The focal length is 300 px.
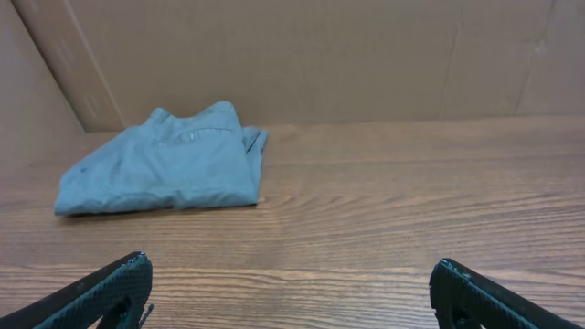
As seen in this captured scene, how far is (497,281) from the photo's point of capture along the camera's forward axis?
0.270m

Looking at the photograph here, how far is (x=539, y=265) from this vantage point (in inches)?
11.10

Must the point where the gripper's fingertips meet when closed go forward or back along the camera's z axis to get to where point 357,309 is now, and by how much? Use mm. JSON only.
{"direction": "forward", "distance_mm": 163}

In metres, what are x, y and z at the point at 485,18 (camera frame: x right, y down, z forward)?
(0.319, -0.243, 0.486)

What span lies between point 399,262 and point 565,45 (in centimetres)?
51.2

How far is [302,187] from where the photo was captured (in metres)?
0.419

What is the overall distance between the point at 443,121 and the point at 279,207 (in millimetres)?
395

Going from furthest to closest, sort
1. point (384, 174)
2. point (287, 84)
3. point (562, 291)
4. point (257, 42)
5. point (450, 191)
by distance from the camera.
point (287, 84)
point (257, 42)
point (384, 174)
point (450, 191)
point (562, 291)

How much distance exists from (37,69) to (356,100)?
62.2 cm

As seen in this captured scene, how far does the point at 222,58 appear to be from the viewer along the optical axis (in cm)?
54.7

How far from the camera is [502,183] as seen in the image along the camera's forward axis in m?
0.395

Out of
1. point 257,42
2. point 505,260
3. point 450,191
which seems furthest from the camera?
point 257,42

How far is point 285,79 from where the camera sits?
1.839ft

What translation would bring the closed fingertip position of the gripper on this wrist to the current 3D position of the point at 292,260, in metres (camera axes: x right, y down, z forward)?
(0.001, 0.065, 0.215)

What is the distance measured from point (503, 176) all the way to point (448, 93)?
0.694 ft

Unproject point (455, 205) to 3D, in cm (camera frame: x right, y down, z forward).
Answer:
(20.1, 4.9, 36.5)

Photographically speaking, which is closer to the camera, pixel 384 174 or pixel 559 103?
pixel 384 174

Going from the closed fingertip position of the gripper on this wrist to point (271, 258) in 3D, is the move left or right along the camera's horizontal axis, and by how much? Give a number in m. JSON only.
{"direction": "left", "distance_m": 0.022}

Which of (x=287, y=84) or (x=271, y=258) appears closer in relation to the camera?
(x=271, y=258)

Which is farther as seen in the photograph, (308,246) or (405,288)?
(308,246)

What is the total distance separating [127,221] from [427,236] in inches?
14.47

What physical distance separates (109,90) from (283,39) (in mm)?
378

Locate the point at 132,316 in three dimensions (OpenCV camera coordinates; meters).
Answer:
(-0.047, 0.044, 0.085)

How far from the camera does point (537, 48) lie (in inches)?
19.96

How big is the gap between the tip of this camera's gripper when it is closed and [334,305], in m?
0.193

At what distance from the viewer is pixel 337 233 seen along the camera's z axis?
0.338m

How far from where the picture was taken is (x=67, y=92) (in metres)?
0.618
